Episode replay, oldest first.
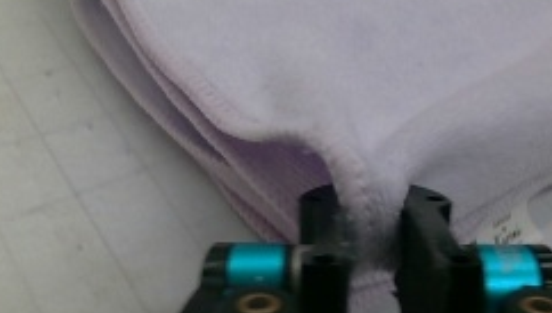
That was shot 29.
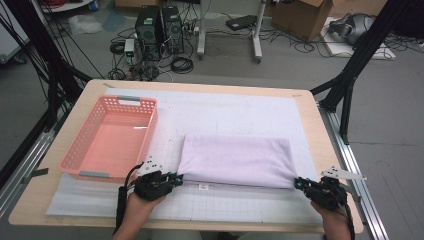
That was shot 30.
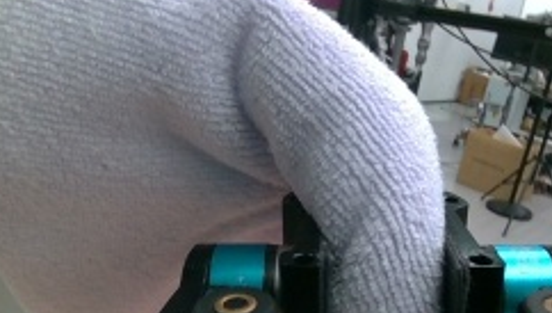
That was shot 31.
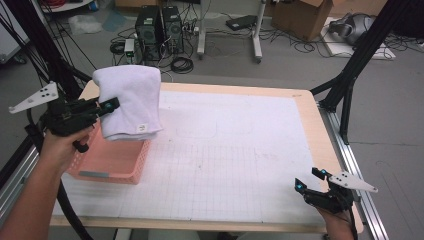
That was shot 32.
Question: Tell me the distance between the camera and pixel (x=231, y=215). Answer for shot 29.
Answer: Approximately 13.7 centimetres.

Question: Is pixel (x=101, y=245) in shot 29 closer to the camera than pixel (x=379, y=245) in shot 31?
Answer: Nope.

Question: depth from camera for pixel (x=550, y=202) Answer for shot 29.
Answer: Approximately 17.4 centimetres.

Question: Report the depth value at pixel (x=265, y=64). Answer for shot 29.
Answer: Approximately 15.3 centimetres.

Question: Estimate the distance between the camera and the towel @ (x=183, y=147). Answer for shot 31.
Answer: Approximately 10.2 centimetres.

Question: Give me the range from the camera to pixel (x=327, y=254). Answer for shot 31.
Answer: Approximately 7.8 centimetres.

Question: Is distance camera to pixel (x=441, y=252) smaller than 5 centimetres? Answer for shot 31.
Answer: Nope.

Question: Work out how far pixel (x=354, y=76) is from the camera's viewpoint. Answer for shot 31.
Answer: Approximately 8.5 centimetres.

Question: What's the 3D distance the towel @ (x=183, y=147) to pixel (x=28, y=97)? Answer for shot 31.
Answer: Approximately 2.9 centimetres.

